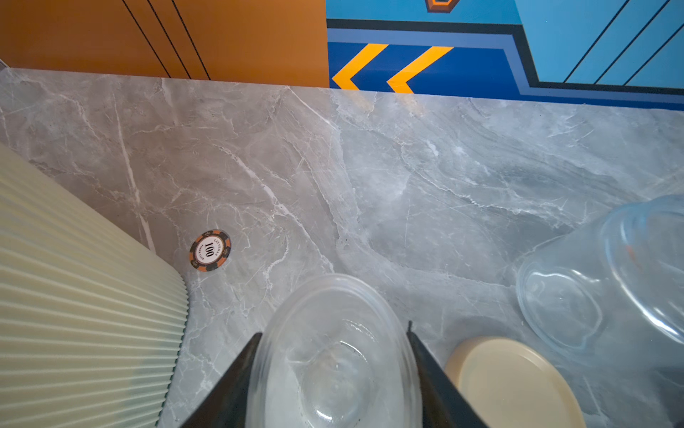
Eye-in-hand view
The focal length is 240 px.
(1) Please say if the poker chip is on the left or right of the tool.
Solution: left
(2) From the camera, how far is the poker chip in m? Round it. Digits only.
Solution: 0.24
